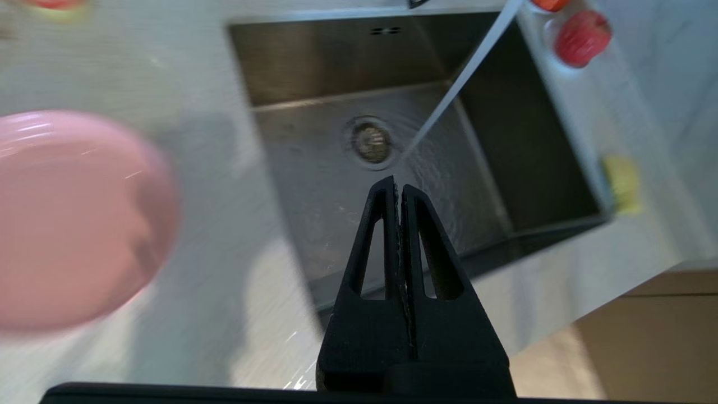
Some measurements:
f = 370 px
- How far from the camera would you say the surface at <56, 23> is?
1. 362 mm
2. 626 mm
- 1
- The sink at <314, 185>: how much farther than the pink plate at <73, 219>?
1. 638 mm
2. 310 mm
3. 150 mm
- 2
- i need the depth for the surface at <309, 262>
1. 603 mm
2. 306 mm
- 1
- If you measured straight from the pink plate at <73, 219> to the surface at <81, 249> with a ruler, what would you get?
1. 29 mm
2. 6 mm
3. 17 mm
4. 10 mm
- 1
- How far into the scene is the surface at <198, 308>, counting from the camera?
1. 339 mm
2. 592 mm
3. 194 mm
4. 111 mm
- 1
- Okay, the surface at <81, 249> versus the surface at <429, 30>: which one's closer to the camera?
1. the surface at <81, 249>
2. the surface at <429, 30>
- 1
